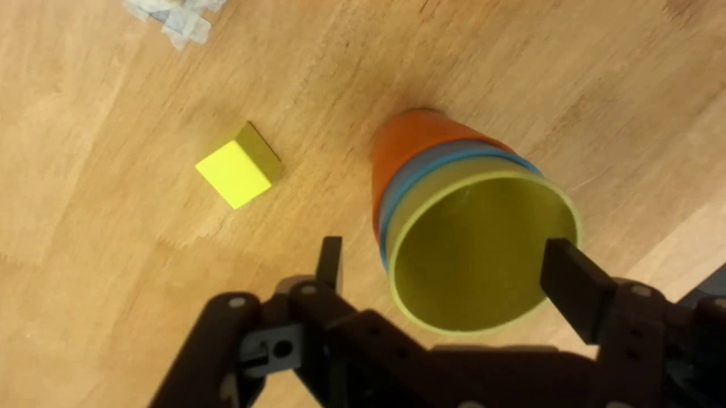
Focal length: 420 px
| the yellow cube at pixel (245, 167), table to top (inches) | 1 |
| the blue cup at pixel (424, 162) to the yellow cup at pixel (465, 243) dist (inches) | 3 |
